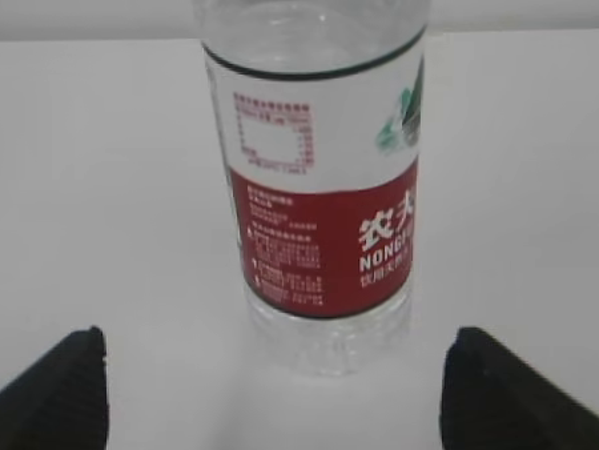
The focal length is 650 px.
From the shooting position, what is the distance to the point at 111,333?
0.877ft

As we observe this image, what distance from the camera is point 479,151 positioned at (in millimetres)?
342

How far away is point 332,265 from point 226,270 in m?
0.098

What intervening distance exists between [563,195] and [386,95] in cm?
17.5

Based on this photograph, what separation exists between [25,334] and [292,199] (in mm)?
149

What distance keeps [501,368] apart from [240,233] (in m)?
0.129

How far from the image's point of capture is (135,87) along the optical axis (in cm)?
42.0

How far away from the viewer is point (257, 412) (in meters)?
0.235

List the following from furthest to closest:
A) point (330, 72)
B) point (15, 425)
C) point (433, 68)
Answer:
1. point (433, 68)
2. point (330, 72)
3. point (15, 425)

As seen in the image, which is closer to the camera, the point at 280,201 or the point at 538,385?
the point at 538,385

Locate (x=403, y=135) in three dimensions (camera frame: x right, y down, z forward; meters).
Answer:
(0.029, -0.025, 0.182)

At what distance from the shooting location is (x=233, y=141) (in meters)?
0.185

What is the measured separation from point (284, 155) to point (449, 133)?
0.658 feet

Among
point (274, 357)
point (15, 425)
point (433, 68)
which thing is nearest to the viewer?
point (15, 425)

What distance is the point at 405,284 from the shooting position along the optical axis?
22.8 centimetres

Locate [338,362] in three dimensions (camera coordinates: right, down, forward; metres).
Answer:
(0.014, 0.050, 0.237)

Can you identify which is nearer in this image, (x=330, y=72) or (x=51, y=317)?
(x=330, y=72)

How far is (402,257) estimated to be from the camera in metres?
0.216

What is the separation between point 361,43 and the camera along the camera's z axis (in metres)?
0.158

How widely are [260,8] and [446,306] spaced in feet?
0.506

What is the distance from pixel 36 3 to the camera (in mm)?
467

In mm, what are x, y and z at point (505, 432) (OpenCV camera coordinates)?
(29, 29, 94)

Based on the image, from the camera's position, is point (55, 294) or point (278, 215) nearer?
point (278, 215)
